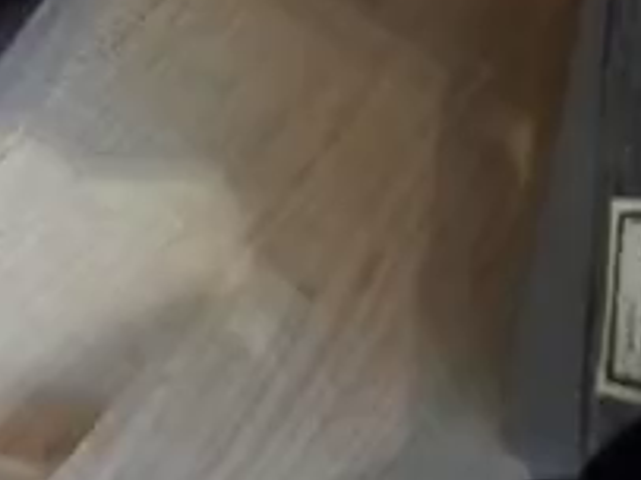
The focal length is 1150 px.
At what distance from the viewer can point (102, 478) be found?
23.4 centimetres

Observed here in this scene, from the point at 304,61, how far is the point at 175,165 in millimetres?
33

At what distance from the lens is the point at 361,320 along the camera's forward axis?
0.241 metres

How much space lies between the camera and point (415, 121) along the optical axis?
0.242 metres

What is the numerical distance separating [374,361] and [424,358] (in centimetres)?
1.1

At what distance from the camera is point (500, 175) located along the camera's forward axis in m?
0.244

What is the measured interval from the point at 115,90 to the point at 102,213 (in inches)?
0.93

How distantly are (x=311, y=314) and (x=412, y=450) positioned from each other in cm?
3.6

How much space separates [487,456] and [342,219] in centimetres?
6.0

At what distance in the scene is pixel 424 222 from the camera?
24.2cm

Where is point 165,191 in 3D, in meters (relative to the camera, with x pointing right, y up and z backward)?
(-0.029, 0.009, -0.235)

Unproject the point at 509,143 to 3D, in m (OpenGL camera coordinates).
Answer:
(0.040, 0.020, -0.245)

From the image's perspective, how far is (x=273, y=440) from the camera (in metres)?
0.238

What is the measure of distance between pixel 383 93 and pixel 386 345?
5.2 cm

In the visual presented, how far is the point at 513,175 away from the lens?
245 millimetres

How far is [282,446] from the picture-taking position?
0.784 feet

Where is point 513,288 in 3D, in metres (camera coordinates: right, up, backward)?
(0.041, -0.010, -0.245)

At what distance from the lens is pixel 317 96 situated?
239mm
